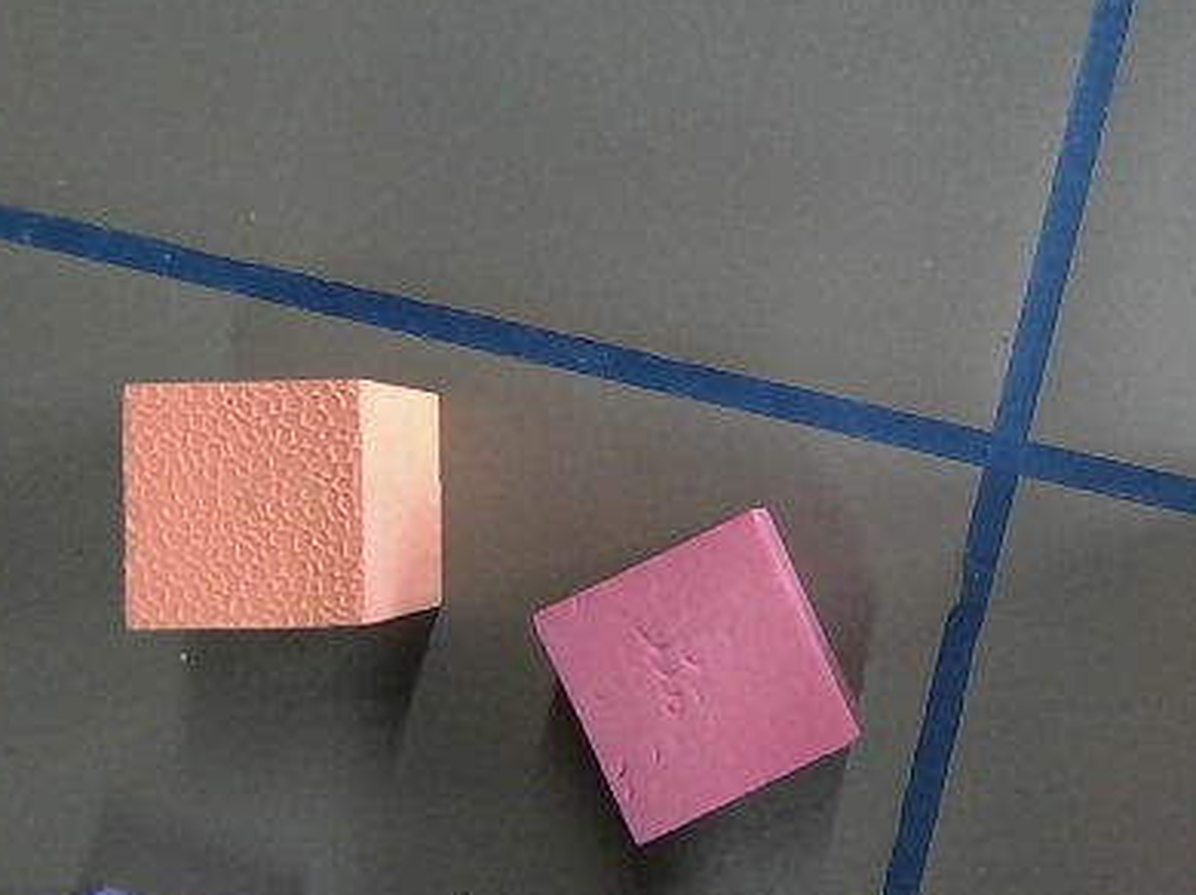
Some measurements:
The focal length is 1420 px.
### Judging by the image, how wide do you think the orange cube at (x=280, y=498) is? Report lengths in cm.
8cm, roughly.

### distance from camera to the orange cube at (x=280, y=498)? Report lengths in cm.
34cm, roughly.

